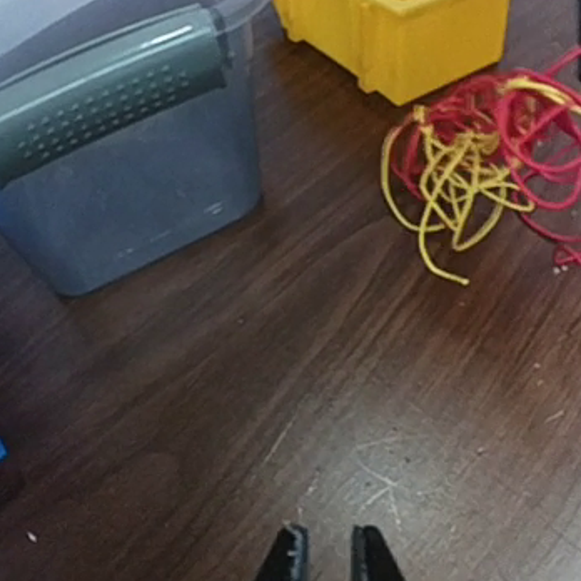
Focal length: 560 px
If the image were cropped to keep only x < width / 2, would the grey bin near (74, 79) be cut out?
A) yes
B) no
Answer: B
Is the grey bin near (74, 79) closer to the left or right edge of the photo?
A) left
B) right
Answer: A
